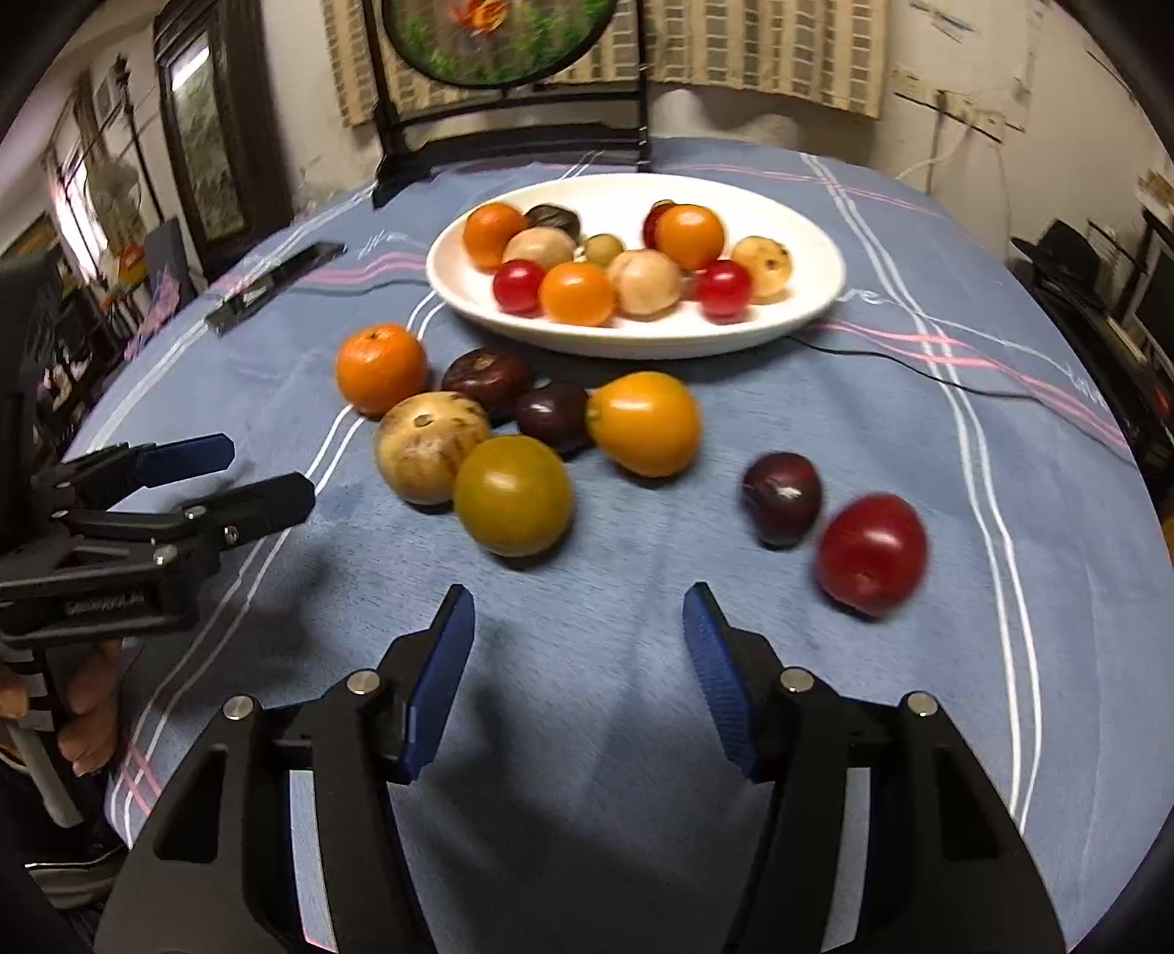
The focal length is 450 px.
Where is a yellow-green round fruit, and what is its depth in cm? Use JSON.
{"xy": [511, 492], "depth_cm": 13.2}
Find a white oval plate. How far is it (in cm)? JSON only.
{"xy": [613, 203], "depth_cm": 31.8}
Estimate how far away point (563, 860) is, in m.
0.09
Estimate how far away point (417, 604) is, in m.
0.14
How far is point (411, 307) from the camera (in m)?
0.25
